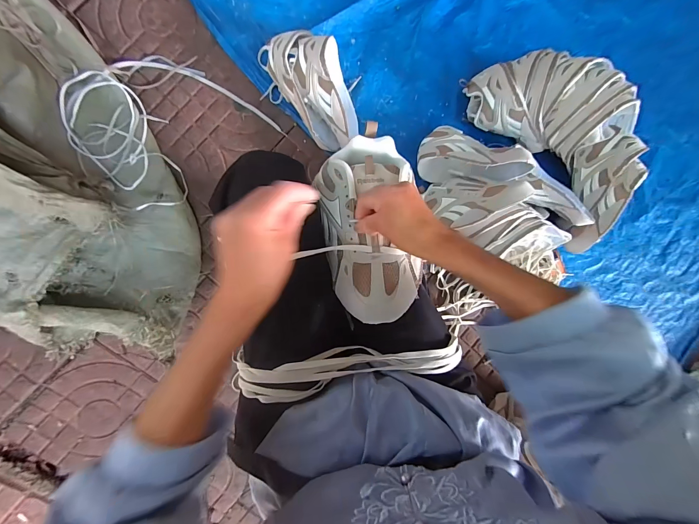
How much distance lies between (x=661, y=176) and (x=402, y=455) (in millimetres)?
1010

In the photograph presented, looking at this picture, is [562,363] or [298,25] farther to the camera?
[298,25]

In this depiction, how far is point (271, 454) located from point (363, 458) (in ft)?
0.348

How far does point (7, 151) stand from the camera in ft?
1.736

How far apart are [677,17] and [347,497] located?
1314mm

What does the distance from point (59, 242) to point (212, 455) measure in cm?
57.1

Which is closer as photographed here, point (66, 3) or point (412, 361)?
point (412, 361)

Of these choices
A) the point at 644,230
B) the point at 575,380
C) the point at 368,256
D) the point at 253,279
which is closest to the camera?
the point at 253,279

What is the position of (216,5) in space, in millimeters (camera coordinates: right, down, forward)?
(-307, -593, 702)

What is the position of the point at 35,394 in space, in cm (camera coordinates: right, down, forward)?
(-65.9, 27.7, 63.8)

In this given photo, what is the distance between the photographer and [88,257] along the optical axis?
0.638 m

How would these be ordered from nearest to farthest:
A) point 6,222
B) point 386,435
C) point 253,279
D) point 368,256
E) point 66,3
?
point 253,279
point 386,435
point 368,256
point 6,222
point 66,3

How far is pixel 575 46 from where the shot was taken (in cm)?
80.7

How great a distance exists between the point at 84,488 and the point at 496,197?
65.4 centimetres

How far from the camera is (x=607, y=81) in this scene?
606 millimetres

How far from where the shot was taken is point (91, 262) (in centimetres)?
64.1

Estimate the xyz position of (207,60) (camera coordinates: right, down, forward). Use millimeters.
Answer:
(-332, -473, 711)

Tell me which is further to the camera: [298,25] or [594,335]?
[298,25]

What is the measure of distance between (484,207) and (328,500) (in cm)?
53.5

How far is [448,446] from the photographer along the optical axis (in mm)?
325

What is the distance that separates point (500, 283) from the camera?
28.7 centimetres

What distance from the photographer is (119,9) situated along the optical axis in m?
0.687

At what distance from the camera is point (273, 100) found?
28.29 inches
